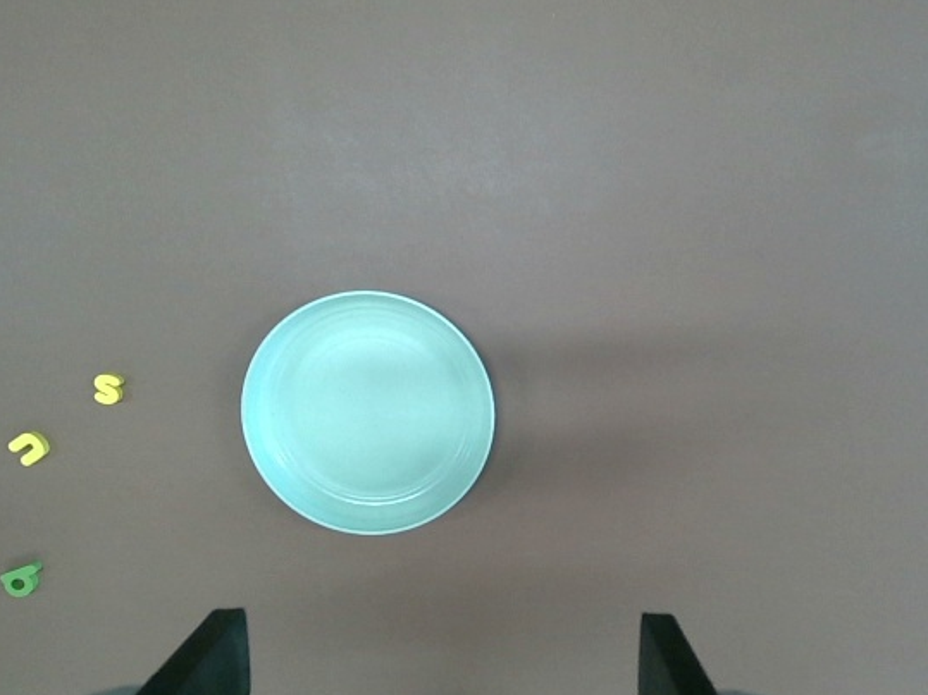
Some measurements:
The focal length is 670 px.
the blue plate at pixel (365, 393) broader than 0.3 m no
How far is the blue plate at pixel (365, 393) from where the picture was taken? About 0.544 m from the camera.
